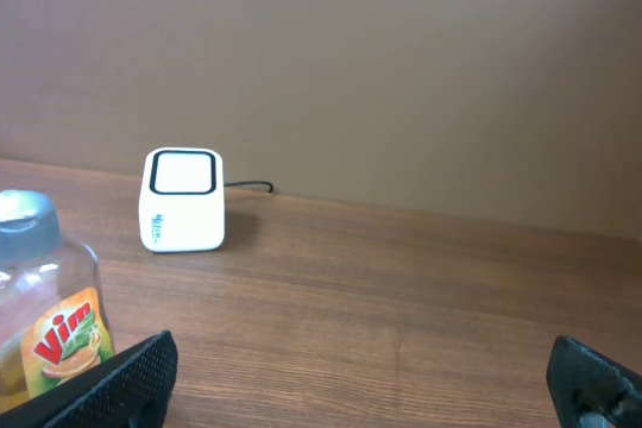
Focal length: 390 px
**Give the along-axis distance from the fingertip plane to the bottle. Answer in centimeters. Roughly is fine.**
8 centimeters

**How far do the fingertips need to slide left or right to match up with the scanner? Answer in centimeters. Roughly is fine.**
Left: 20 centimeters

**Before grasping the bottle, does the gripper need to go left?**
Yes

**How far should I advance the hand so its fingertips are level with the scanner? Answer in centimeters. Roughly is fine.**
33 centimeters

